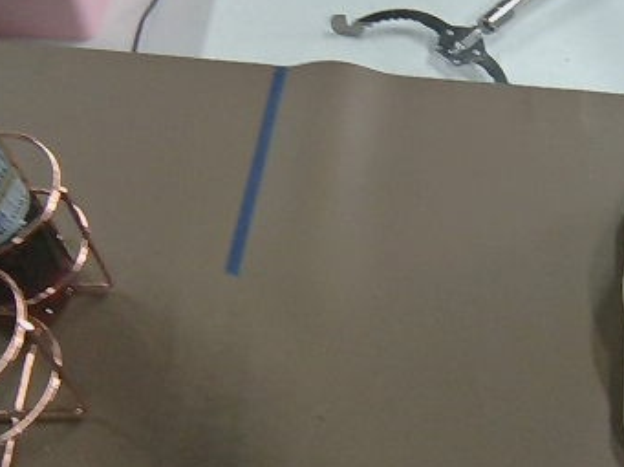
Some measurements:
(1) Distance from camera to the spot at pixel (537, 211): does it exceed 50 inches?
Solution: Nope.
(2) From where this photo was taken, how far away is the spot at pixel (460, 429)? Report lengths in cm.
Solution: 51.5
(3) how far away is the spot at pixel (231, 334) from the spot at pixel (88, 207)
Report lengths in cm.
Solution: 14.7
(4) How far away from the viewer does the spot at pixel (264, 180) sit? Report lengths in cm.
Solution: 62.7
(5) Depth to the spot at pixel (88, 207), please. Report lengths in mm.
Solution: 624
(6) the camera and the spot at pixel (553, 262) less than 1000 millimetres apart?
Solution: Yep.
